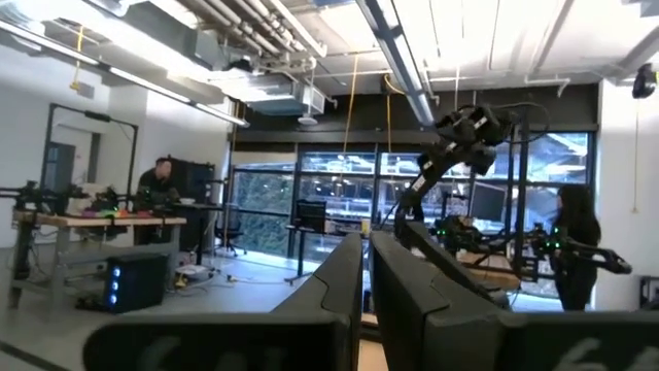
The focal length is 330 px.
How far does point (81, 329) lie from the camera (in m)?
2.610

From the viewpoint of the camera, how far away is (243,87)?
4.869 metres

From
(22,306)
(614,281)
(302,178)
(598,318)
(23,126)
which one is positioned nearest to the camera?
(598,318)

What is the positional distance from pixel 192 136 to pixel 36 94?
1783 millimetres

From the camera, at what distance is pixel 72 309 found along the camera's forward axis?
2.985 metres

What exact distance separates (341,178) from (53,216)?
3.463m

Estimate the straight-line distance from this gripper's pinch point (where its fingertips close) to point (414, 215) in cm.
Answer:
82.4

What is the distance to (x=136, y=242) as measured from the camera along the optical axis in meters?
3.601

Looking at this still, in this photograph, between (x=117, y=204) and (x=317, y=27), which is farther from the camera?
(x=317, y=27)

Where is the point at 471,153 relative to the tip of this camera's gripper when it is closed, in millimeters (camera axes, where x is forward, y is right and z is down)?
(569, 272, -92)

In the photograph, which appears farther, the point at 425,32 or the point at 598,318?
the point at 425,32

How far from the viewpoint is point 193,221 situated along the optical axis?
13.974ft

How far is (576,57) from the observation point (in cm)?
387.5

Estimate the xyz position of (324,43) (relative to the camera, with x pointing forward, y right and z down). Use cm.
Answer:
(409.7, -9.9, -178.8)

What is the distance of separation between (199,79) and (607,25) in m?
4.796

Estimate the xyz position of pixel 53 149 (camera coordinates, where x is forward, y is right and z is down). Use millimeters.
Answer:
(3437, -2918, -407)

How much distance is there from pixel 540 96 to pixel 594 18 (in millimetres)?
1405

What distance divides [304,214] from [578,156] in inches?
147.16

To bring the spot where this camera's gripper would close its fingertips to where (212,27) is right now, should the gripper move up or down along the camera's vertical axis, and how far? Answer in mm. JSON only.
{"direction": "up", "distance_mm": 1788}

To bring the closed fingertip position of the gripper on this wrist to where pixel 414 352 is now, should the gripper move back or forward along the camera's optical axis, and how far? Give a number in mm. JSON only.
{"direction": "back", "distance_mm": 45}

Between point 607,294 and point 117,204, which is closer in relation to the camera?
point 117,204

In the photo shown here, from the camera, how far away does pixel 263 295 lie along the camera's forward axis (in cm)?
378.1

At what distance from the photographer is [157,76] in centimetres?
416.2

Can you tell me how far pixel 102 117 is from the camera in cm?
382.9

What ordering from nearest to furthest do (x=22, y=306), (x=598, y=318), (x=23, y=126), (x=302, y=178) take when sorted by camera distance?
(x=598, y=318), (x=22, y=306), (x=23, y=126), (x=302, y=178)

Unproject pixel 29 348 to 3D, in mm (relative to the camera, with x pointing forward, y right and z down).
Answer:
(2261, -2075, 1092)

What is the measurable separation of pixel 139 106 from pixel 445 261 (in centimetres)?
455.7
